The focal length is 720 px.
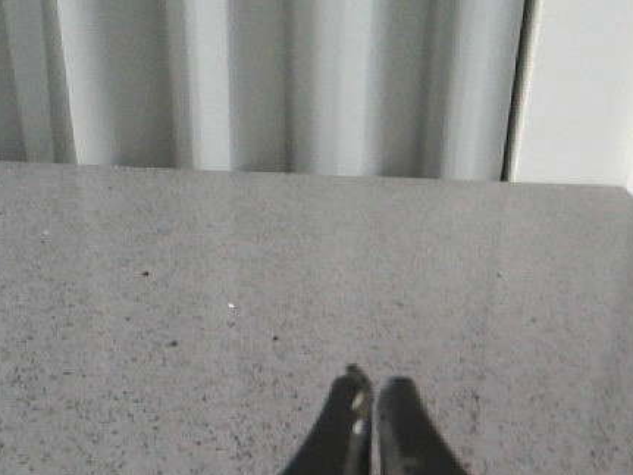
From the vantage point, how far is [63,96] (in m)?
0.71

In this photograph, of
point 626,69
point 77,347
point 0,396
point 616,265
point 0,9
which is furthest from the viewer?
point 0,9

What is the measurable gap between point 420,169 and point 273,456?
42.9 cm

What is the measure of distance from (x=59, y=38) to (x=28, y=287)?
286 millimetres

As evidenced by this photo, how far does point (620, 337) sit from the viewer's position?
0.45m

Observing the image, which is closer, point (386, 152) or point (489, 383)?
point (489, 383)

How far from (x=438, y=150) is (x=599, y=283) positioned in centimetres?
24.1

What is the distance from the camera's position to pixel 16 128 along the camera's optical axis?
739mm

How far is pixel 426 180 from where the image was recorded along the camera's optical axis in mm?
697

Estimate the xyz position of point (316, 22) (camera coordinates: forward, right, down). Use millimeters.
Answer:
(661, 0, -197)

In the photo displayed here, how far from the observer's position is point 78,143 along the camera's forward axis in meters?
0.71

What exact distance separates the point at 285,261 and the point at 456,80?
10.30 inches

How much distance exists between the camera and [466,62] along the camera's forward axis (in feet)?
2.15

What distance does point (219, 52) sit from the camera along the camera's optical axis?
663 mm

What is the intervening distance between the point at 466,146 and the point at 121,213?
1.062ft

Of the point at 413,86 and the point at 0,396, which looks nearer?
the point at 0,396

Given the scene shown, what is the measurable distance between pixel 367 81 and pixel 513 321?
29.2 centimetres

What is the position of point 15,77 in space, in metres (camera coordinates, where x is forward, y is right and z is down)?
(0.719, -0.287, -0.154)

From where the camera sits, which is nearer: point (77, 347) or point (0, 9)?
point (77, 347)

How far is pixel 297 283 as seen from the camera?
0.51 metres

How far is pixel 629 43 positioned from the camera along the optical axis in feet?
2.06

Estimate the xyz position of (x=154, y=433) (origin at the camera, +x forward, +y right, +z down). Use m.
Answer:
(0.367, -0.080, 0.097)

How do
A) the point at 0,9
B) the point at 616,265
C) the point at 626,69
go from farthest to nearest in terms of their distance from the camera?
the point at 0,9 → the point at 626,69 → the point at 616,265
